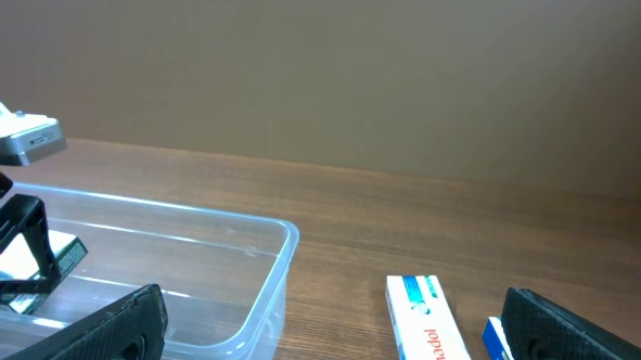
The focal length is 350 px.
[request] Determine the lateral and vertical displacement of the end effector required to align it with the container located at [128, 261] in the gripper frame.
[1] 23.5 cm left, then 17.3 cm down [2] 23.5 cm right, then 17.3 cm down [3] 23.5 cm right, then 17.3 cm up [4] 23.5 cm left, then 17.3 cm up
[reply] 1
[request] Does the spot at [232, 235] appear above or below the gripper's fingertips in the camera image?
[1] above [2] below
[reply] 1
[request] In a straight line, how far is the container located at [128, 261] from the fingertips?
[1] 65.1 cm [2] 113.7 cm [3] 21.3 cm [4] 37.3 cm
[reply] 4
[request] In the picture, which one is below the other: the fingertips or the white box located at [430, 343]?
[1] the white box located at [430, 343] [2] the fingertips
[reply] 1
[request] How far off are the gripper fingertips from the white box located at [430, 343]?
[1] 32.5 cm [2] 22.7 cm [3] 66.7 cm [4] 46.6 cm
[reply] 2
